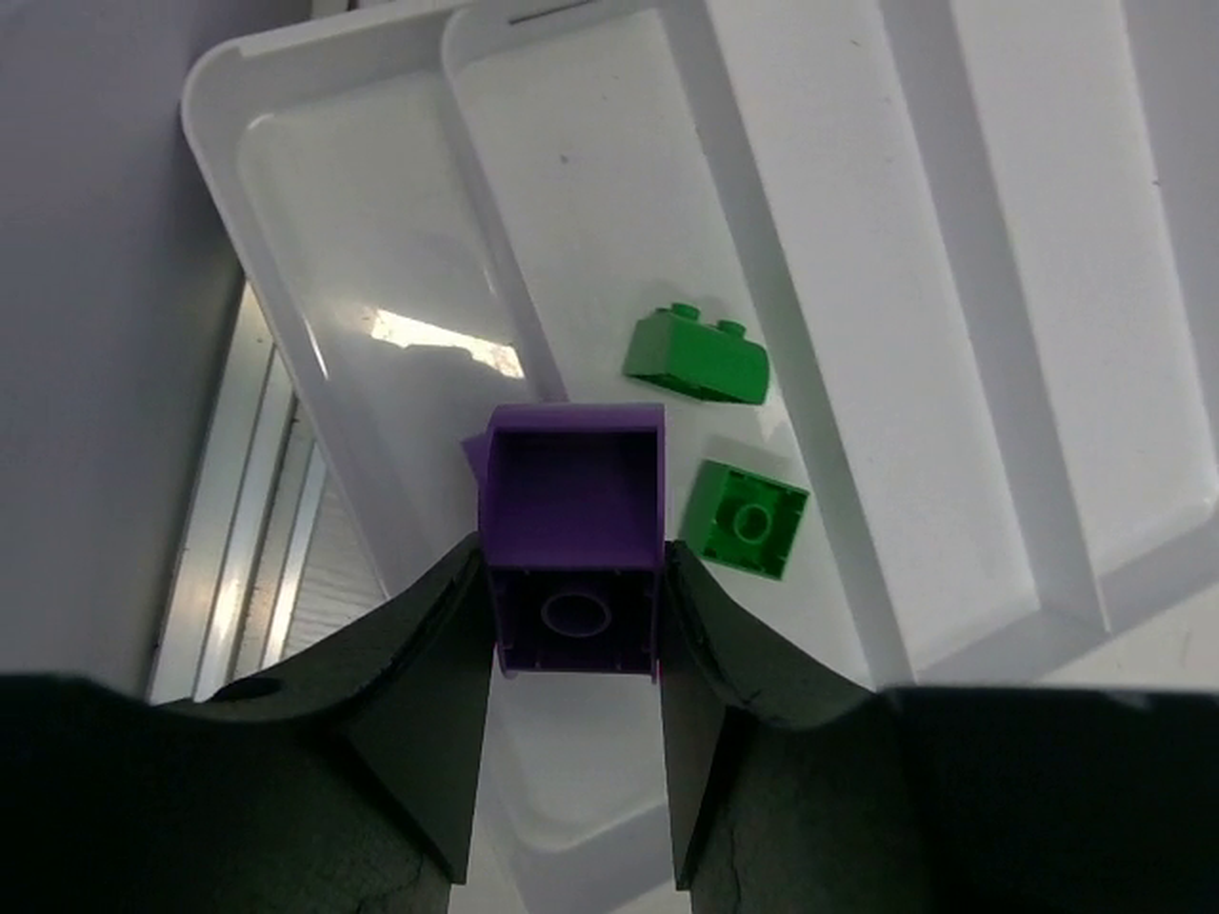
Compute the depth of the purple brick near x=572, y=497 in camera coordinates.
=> roughly 137 millimetres
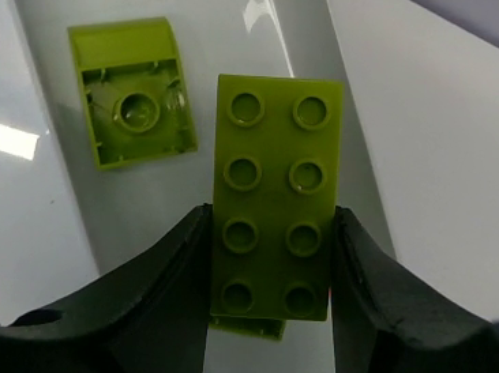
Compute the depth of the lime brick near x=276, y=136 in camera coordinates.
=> roughly 135 millimetres
